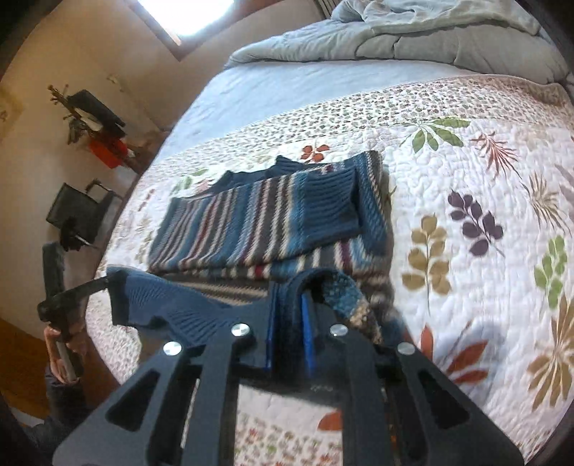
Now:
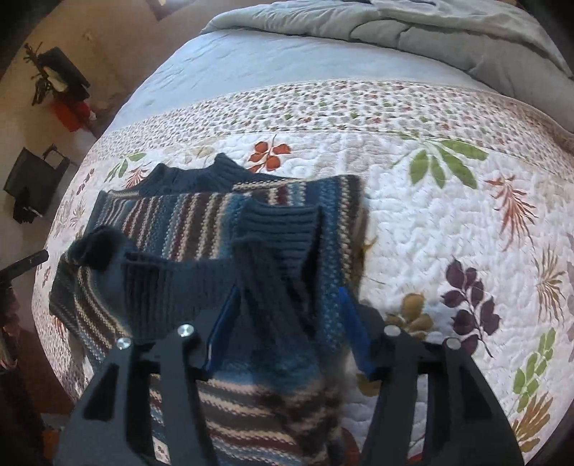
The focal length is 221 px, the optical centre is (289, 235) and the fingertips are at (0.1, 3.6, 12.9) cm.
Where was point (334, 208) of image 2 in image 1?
[364, 167]
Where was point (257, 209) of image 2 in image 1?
[315, 177]
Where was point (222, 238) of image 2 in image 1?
[293, 200]
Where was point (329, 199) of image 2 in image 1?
[360, 164]
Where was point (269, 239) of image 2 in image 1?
[326, 191]
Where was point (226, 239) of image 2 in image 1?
[297, 200]
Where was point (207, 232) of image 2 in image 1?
[281, 199]
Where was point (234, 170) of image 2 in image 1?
[292, 164]
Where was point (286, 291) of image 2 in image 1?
[343, 214]
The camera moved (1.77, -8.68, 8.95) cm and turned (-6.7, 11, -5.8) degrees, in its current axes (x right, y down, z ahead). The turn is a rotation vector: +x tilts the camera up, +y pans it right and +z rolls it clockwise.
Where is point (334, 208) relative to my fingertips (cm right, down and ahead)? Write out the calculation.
Same point in image 1: (364, 167)
Lens distortion: too large to triangulate
Depth by eye ≈ 17.2 cm
Right of the camera = (x − centre x) × depth / focal length = (334 − 289) × 17.2 / 221 = 3.5 cm
Down from the camera = (y − centre y) × depth / focal length = (208 − 235) × 17.2 / 221 = -2.1 cm
Offset = (right, down, depth) − fingertips = (3.5, -2.1, 17.2) − (0.1, 3.6, 12.9) = (3.4, -5.7, 4.3) cm
Would the fingertips close on that exact spot? no
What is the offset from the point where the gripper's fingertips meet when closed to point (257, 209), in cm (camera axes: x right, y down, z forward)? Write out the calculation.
Same point in image 1: (315, 177)
Lens distortion: small
Without the rotation = (315, 177) rotated by (6.7, -11, 5.8) degrees = (280, 150)
Parallax in y = 150 − 209 = -59 px
Pixels from centre = 150 − 235 = -85 px
Depth = (focal length × move down − pixels from centre × move ahead) / parallax = (221 × (-8.68) − (-85) × 8.95) / (-59) = (-1918.28 − (-760.75)) / (-59) = -1157.53 / (-59) = 19.6 cm
Right of the camera = (x − centre x) × depth / focal length = (257 − 289) × 19.6 / 221 = -2.8 cm
Down from the camera = (y − centre y) × depth / focal length = (209 − 235) × 19.6 / 221 = -2.3 cm
Offset = (right, down, depth) − fingertips = (-2.8, -2.3, 19.6) − (0.1, 3.6, 12.9) = (-2.9, -5.9, 6.7) cm
Would the fingertips close on that exact spot? no
